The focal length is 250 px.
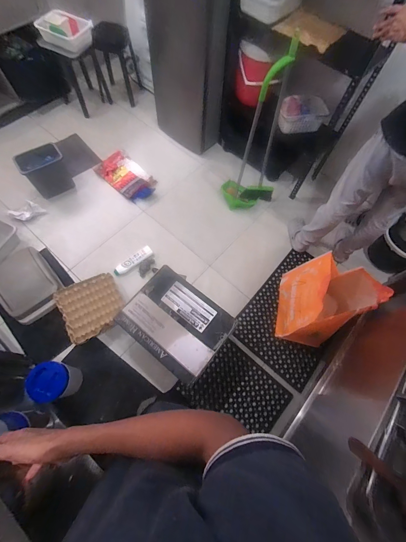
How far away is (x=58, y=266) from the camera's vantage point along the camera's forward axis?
153.9 centimetres

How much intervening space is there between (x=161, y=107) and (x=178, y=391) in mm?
1930

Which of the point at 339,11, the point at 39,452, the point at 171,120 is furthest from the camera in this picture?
the point at 171,120

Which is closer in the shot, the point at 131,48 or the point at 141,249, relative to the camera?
the point at 141,249

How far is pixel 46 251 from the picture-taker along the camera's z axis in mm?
1573

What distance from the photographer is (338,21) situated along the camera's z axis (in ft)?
3.668

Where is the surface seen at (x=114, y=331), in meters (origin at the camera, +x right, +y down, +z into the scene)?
(-0.486, 0.329, 1.383)

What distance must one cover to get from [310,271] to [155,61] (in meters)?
1.705

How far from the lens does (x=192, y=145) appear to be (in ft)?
6.330

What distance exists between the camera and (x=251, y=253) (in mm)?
1648

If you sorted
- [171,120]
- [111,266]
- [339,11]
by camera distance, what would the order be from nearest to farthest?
[339,11] < [111,266] < [171,120]

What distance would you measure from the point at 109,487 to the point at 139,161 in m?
2.189

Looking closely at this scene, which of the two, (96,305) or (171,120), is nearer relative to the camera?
(96,305)

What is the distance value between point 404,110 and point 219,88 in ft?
3.537

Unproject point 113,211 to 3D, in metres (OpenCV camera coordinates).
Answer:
(-0.616, -0.407, 1.731)

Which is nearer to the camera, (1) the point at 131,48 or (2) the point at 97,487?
(2) the point at 97,487

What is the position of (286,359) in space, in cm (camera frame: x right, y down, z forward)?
(45.3, 47.7, 136.8)

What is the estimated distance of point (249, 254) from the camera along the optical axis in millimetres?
1648

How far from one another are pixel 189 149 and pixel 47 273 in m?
1.357

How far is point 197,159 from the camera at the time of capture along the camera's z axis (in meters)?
1.980

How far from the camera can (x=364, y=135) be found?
1557 millimetres

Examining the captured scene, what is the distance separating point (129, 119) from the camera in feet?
6.644

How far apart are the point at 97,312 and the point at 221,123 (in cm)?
152.7
